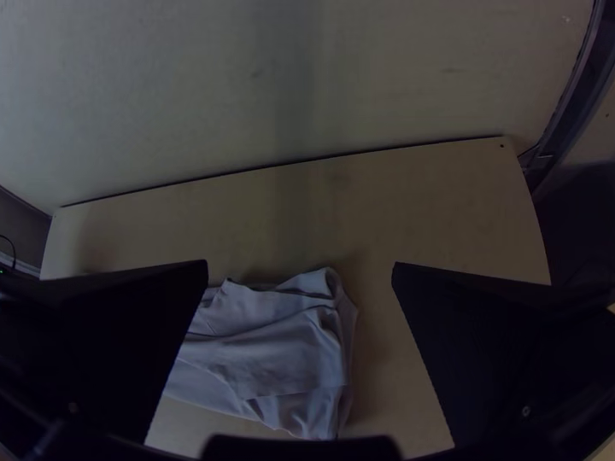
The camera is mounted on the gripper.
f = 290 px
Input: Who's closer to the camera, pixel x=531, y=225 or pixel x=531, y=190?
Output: The nearer one is pixel x=531, y=225.
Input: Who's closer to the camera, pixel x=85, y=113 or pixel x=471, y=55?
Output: The nearer one is pixel x=471, y=55.
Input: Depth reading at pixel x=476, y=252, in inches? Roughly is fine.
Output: It's roughly 14 inches from the lens.
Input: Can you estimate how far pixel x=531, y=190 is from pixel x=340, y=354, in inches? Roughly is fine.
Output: I get 25 inches.
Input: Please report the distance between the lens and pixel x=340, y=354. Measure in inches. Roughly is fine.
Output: About 14 inches.
